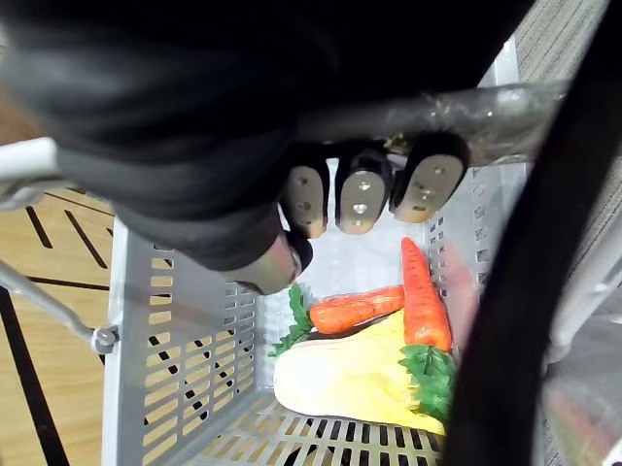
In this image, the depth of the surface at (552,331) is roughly 10 cm.
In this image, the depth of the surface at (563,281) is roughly 9 cm.
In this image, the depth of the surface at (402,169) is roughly 9 cm.
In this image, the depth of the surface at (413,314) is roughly 25 cm.
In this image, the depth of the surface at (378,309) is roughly 30 cm.
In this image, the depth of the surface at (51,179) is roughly 8 cm.
